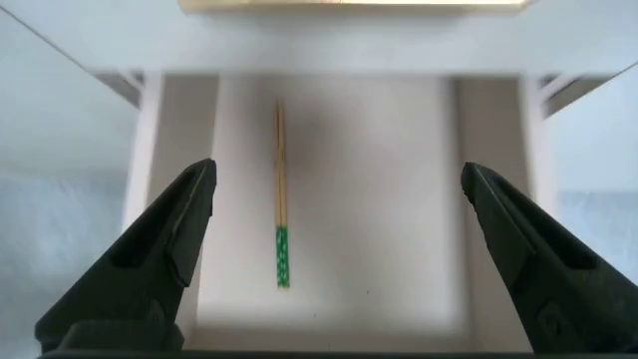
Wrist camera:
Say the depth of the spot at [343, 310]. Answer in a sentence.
It's about 375 mm away.
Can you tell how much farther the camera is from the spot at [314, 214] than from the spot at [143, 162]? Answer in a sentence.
The gap is 128 mm.
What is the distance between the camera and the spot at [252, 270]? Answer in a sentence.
The camera is 389 mm from the spot at [252, 270].
